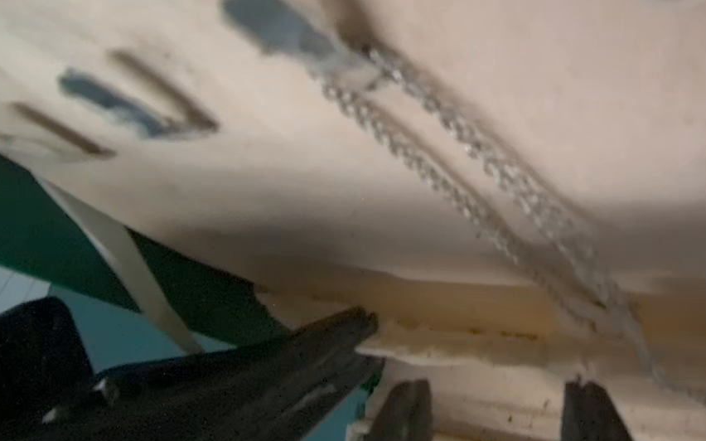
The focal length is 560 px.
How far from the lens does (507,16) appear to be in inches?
1.81

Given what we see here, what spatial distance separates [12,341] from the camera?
16.1 cm

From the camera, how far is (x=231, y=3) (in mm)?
57

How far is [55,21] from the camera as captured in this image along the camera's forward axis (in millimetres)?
73

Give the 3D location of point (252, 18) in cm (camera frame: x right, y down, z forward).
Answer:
(-1.0, -2.0, 5.9)

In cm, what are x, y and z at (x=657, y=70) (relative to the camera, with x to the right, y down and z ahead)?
(2.8, -1.2, 4.6)

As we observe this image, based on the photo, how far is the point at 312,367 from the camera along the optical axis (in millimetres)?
138

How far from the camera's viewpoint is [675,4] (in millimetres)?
39

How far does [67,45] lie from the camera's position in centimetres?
7.8

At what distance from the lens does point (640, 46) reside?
44 mm

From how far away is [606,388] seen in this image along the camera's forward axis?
0.415 ft
